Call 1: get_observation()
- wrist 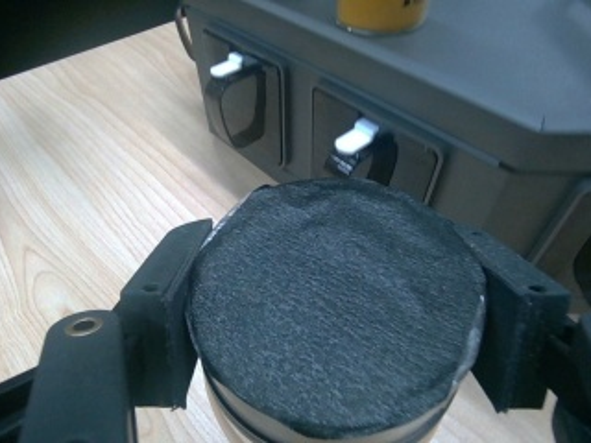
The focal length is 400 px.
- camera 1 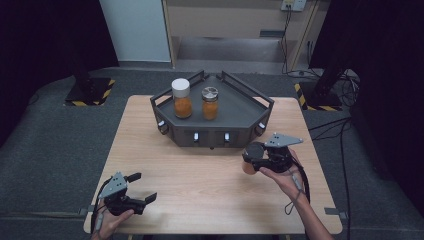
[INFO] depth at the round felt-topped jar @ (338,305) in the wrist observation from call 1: 6.9 cm
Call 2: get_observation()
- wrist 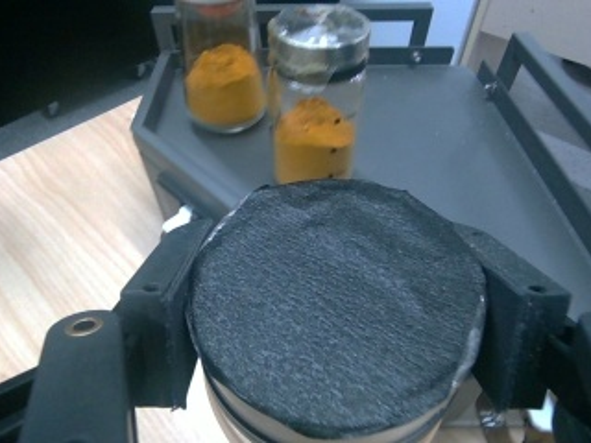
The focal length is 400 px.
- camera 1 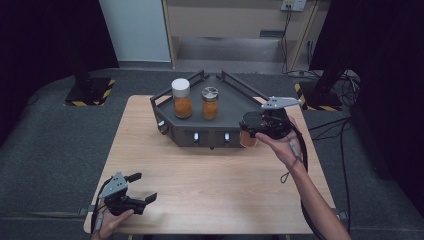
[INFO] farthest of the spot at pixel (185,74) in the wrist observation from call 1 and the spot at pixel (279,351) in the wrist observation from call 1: the spot at pixel (185,74) in the wrist observation from call 1
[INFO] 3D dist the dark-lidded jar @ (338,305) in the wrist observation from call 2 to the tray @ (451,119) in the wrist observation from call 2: 34.7 cm
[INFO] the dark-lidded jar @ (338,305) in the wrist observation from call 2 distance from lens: 7.1 cm
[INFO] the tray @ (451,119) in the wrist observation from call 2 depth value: 37.2 cm
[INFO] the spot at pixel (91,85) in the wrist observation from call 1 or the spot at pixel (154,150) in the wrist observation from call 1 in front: the spot at pixel (154,150) in the wrist observation from call 1
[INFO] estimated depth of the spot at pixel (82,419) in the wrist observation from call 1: 4.7 cm
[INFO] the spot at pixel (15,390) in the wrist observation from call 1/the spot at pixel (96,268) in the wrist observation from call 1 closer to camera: the spot at pixel (15,390) in the wrist observation from call 1
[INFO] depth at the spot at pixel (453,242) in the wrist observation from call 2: 8.2 cm
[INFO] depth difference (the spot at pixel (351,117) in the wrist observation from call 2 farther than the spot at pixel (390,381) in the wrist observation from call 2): 18.8 cm
